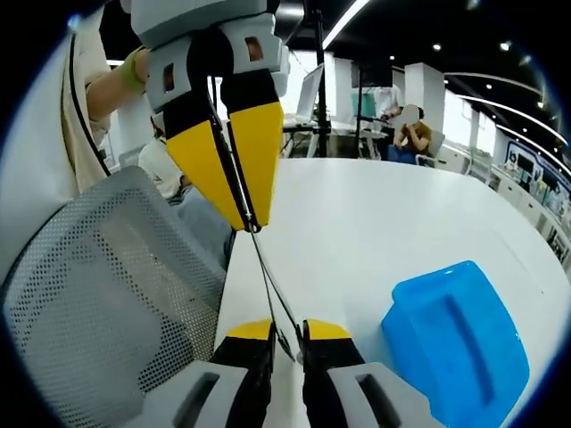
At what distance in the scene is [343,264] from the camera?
0.211m

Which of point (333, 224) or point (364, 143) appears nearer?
point (333, 224)

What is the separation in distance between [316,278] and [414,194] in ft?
1.148

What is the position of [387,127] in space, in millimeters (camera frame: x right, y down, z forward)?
(1202, -1207, 1820)

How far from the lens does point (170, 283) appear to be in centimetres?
15.0

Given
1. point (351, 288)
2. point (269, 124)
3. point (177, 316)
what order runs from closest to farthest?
point (269, 124), point (177, 316), point (351, 288)

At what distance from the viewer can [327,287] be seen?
18.5cm

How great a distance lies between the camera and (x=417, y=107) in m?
1.303

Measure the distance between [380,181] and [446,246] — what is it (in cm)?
26.0

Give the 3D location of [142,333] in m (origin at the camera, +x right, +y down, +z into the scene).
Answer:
(-0.133, 0.097, 0.112)

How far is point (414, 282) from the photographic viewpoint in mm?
119

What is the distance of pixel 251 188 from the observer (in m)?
0.068

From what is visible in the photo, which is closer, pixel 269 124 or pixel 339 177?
pixel 269 124

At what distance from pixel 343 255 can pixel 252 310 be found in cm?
12.6

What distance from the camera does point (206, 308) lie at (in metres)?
0.172

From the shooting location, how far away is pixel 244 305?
0.551 feet

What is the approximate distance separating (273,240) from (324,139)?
656mm

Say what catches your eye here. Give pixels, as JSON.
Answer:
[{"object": "tweezers", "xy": [267, 284]}, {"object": "mesh office chair", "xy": [97, 284]}]
